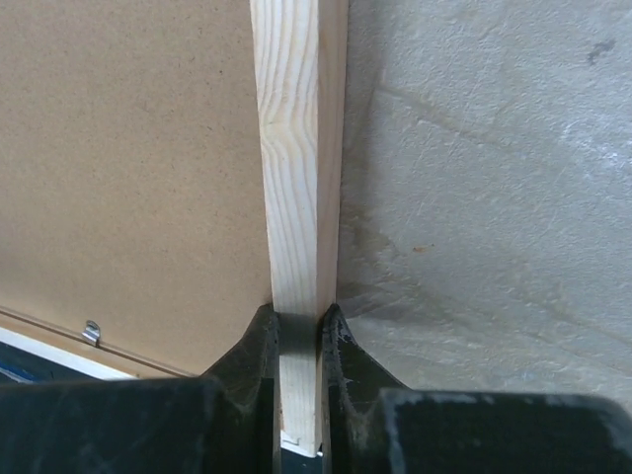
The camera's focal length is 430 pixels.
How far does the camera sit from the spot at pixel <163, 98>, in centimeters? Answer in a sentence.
The spot at pixel <163, 98> lies at roughly 12.5 cm from the camera.
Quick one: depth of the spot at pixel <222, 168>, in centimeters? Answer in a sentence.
The z-distance from the camera to the spot at pixel <222, 168> is 13.2 cm.
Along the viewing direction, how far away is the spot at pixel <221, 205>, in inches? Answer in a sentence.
In this image, the depth of the spot at pixel <221, 205> is roughly 5.5 in.
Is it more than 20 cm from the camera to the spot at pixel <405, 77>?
no
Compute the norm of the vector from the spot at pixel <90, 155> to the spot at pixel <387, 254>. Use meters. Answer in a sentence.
Taking depth into account, the spot at pixel <90, 155> and the spot at pixel <387, 254> are 0.107 m apart.
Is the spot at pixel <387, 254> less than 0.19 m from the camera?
yes
